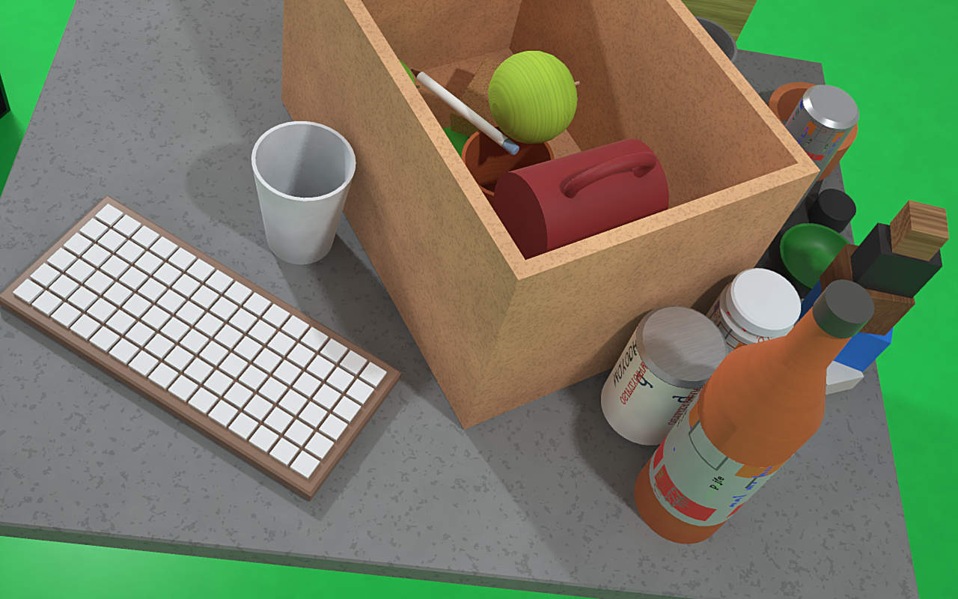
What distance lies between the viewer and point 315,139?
87.8cm

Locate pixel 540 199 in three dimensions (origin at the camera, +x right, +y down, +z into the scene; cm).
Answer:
(4.5, -7.2, 76.3)

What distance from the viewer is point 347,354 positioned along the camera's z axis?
0.859m

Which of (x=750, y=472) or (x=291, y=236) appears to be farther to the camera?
(x=291, y=236)

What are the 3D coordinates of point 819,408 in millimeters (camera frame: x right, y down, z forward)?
(220, 70, 682)

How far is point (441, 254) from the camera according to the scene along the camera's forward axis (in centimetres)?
77.6

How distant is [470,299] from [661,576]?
0.885ft

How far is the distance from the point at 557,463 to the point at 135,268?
382mm

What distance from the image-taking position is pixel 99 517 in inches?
30.33

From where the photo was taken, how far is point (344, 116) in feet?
2.847

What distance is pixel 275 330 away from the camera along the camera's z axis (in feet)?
2.823

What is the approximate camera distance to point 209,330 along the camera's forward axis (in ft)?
2.785

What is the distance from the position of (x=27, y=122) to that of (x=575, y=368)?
5.210ft

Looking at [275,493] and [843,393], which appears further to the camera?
[843,393]

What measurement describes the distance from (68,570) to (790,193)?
1.301 metres

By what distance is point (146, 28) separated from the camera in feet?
3.398

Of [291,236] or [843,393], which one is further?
[843,393]
